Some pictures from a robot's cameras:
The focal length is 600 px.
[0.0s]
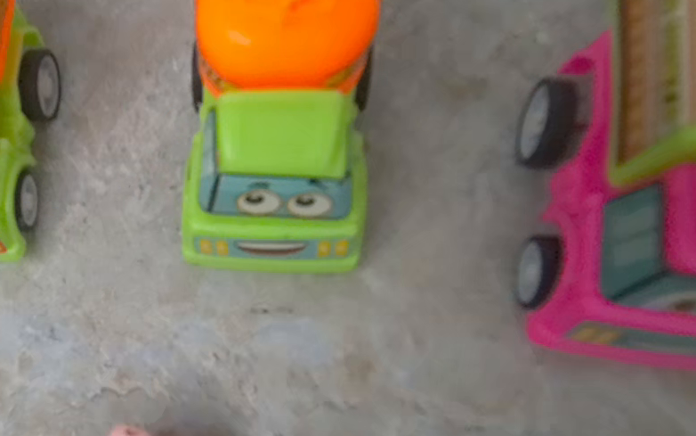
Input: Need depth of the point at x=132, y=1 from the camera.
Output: 12.5 centimeters
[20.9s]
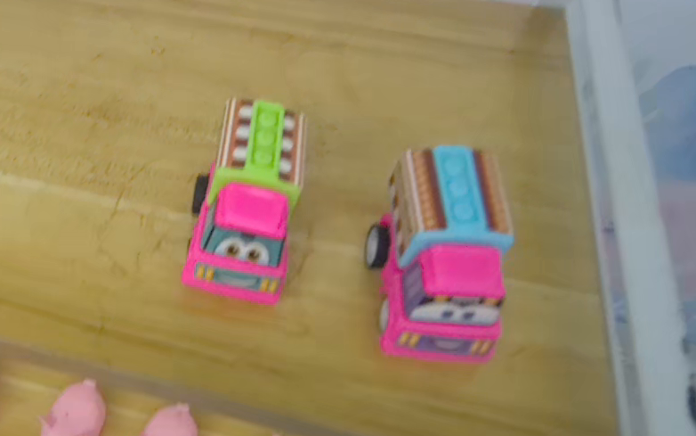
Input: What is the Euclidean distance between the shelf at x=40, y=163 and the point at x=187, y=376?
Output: 9.4 centimeters
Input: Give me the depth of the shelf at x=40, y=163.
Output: 19.6 centimeters
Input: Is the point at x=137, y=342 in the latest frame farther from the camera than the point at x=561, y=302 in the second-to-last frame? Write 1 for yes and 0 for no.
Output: 1
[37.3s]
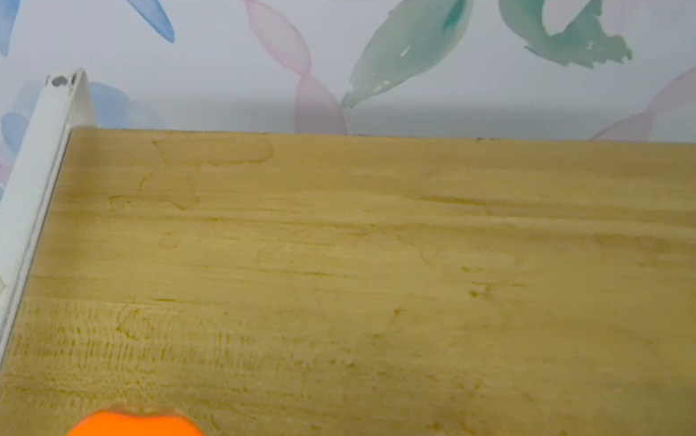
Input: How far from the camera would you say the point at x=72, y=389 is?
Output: 14.2 centimeters
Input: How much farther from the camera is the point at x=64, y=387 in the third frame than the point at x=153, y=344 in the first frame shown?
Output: 3.7 centimeters
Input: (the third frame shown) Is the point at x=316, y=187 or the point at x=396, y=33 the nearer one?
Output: the point at x=316, y=187
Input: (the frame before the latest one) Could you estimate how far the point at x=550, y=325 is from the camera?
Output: 20.5 centimeters
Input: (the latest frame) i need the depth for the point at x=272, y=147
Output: 21.8 centimeters
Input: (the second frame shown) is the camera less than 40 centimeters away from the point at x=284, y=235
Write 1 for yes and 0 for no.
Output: 1
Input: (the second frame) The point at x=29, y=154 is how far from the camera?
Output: 19.7 centimeters
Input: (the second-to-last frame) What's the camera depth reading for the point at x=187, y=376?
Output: 16.4 centimeters
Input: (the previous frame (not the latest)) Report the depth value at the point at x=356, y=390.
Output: 17.5 centimeters
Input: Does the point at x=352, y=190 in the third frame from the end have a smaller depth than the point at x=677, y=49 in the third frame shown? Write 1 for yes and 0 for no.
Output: 1
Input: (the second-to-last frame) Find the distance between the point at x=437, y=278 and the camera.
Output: 17.0 centimeters
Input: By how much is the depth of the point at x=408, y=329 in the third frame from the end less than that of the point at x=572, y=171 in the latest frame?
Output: 11.8 centimeters
